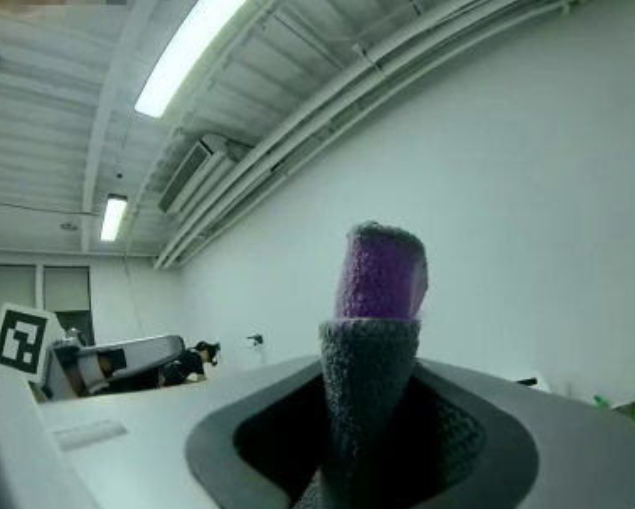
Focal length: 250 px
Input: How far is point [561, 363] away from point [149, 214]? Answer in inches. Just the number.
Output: 174.0
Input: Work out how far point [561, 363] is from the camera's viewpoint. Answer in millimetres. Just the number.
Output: 969
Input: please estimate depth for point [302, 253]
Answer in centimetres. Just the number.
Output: 235.7
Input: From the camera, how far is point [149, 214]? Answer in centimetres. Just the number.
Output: 323.3
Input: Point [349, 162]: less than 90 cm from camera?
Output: no
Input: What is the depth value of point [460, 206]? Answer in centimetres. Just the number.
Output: 138.1
